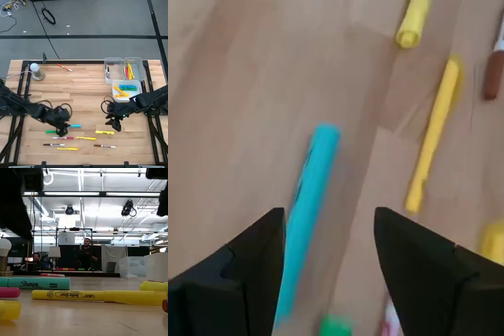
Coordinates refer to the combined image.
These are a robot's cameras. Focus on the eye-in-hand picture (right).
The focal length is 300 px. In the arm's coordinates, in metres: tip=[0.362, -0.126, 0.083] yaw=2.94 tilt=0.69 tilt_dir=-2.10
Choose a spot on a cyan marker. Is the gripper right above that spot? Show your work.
Cyan marker: at (307, 215)
Where the gripper would land: (290, 239)
Gap right in the image: about 0.010 m
Gap up in the image: about 0.015 m
Image right, in the arm's axes = (cos(yaw), sin(yaw)) = (cos(2.94), sin(2.94)) = (-0.980, 0.200)
Image up, in the arm's axes = (-sin(yaw), cos(yaw)) = (-0.200, -0.980)
Move = gap right * image right + gap up * image up = 0.010 * (-0.980, 0.200) + 0.015 * (-0.200, -0.980) = (-0.013, -0.013) m
New position = tip + move = (0.362, -0.126) + (-0.013, -0.013) = (0.349, -0.139) m
Length of the move = sqrt((-0.013)^2 + (-0.013)^2) = 0.018 m
Lined up (within 0.02 m)? 0.018 < 0.02, so yes
